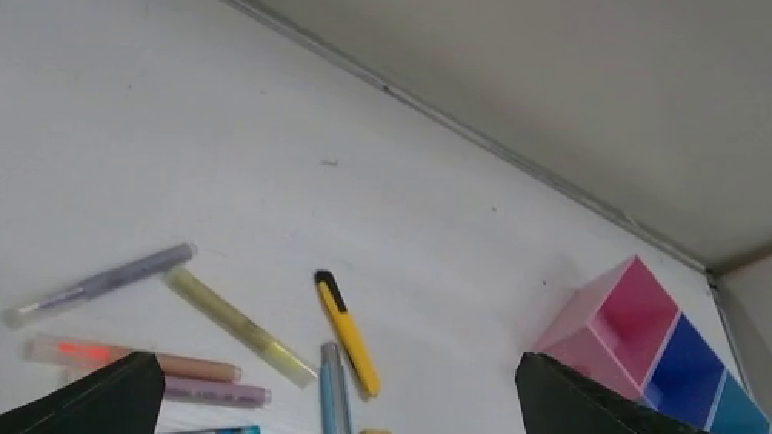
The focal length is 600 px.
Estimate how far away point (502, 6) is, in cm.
58.6
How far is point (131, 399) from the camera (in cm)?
13.1
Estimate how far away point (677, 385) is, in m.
0.635
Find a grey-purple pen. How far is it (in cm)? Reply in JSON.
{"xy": [103, 283], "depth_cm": 35.5}
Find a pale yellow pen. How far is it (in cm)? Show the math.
Location: (237, 325)
Edges: (168, 271), (312, 382)
Apparent size = sqrt((312 - 168)^2 + (382 - 271)^2) = 182 px
Real size ≈ 11.9 cm
Depth = focal length * real size / apparent size = 600 * 11.9 / 182 = 39.2 cm
